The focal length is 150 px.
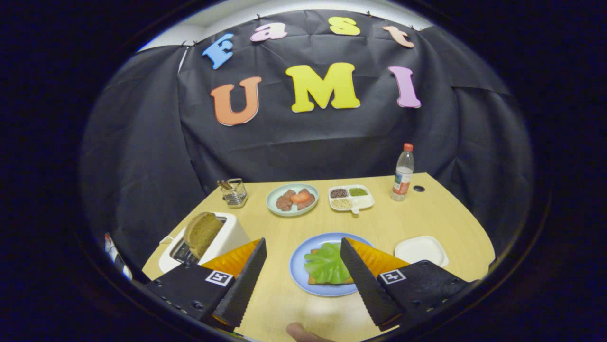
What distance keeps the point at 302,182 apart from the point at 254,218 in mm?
323

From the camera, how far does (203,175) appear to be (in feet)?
2.880

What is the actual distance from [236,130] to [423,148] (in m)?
1.137

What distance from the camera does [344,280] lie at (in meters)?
0.229

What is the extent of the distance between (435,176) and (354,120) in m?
0.745

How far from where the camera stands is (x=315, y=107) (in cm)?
72.6

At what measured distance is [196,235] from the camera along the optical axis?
0.176m

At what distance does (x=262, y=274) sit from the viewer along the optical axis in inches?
10.95

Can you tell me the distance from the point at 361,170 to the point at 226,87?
997mm

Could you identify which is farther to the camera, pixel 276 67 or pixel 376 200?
pixel 276 67

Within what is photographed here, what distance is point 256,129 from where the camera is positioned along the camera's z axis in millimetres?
778

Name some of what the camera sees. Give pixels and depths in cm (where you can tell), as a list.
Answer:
- leafy greens [326,262]: 28.2 cm
- small wire basket [234,192]
- white toaster [223,240]: 21.0 cm
- plastic bottle [403,173]: 45.2 cm
- wooden table [284,304]
- blue plate [299,266]: 29.2 cm

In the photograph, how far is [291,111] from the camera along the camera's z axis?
2.425 feet

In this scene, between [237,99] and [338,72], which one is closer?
[338,72]

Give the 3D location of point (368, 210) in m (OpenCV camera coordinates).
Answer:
(0.211, 0.143, 0.494)

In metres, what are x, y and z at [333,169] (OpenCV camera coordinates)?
(0.144, -0.031, 0.850)

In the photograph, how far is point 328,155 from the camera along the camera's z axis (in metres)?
0.818

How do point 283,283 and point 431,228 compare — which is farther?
point 431,228
